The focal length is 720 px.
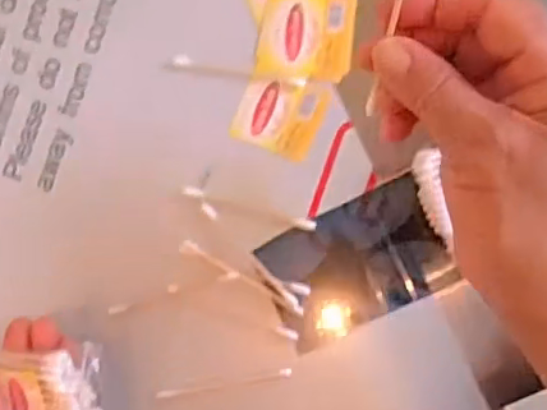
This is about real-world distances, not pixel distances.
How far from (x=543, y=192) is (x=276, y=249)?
16.2 centimetres

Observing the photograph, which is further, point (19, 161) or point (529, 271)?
point (19, 161)

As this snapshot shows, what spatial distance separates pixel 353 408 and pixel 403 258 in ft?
0.266

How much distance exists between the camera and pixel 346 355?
0.362 meters

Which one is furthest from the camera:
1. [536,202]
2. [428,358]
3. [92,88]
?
[92,88]

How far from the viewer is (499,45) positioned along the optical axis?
249 mm

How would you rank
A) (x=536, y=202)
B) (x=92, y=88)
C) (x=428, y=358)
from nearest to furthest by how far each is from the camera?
(x=536, y=202), (x=428, y=358), (x=92, y=88)

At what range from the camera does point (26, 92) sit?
400 mm

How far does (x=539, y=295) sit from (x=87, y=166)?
0.248m

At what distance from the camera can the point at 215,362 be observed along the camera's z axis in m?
0.367

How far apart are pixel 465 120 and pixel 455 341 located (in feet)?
0.471

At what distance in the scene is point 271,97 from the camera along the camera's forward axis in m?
0.374

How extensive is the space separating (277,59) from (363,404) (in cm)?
18.3

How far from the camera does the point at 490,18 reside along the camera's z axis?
0.821 feet

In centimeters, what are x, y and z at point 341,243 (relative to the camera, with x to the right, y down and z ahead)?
(3.5, 2.0, 36.3)

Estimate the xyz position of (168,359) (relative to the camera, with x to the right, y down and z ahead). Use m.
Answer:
(-0.055, 0.080, 0.369)

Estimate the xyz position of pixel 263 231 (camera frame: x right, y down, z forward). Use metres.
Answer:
(-0.005, 0.014, 0.368)

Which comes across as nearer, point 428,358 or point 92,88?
point 428,358

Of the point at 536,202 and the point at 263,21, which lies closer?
the point at 536,202

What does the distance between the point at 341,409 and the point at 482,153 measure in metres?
0.175

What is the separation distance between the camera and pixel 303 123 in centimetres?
37.2

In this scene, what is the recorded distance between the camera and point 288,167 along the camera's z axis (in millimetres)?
372

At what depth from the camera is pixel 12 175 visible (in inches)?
15.61
